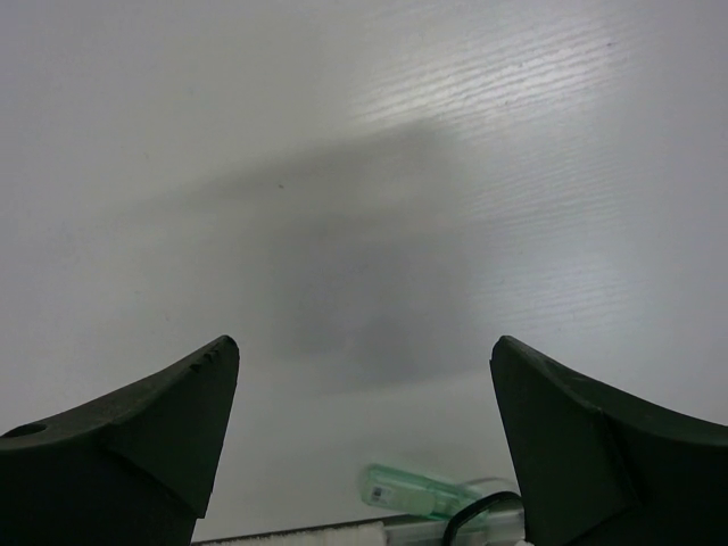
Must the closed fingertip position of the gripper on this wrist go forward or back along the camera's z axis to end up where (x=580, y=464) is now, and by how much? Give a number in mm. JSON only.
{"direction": "back", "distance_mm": 61}

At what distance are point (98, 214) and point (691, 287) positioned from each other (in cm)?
33.9

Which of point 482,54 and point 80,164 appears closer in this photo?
point 482,54

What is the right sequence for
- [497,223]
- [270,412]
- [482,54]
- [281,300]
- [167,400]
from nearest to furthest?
1. [167,400]
2. [482,54]
3. [497,223]
4. [281,300]
5. [270,412]

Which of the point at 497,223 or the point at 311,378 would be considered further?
the point at 311,378

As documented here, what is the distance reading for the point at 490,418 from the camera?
10.89 inches

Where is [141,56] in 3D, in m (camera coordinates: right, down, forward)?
(-0.120, -0.116, 0.233)

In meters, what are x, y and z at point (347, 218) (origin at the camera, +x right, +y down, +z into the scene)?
(-0.012, -0.032, 0.248)

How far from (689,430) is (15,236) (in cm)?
34.0

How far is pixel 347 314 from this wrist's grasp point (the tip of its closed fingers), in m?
0.117

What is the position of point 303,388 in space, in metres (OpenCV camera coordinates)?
(-0.042, 0.071, 0.284)

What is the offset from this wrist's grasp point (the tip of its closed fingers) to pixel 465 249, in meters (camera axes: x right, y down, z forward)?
(0.055, -0.038, 0.098)

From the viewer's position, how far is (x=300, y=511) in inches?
12.38

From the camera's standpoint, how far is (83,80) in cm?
24.0

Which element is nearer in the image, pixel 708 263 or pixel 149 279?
pixel 708 263

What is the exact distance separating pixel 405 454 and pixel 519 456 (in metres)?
0.183

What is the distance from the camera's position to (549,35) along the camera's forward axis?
212 millimetres

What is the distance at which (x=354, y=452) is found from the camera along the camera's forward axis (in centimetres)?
29.4

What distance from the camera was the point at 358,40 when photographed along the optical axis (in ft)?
0.725

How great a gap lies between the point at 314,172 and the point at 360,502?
8.78 inches

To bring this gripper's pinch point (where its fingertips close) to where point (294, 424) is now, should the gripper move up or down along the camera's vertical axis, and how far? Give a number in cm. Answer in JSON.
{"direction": "down", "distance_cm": 7.4}

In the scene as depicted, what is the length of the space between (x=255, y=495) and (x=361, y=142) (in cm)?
25.1

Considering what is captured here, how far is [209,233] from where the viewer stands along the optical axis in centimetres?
25.9

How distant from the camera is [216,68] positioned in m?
0.231

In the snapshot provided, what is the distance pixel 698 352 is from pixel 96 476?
293 millimetres

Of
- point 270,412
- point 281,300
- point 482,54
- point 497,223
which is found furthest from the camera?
point 270,412

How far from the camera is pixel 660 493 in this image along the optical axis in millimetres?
64
